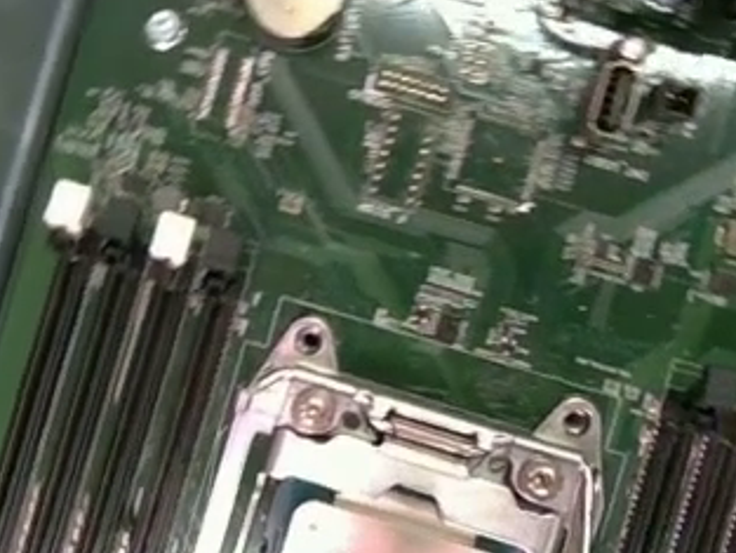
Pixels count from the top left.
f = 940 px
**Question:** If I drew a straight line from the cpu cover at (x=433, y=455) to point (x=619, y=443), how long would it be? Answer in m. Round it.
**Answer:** 0.04 m or so.

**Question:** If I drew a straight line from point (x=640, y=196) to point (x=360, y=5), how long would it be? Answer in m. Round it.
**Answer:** 0.07 m or so.

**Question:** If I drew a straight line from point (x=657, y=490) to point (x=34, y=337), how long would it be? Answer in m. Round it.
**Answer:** 0.13 m or so.

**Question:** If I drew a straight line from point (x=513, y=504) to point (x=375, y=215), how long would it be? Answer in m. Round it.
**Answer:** 0.06 m or so.

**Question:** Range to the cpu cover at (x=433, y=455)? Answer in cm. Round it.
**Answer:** Close to 18 cm.

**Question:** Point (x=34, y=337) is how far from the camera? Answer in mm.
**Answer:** That's 188 mm.

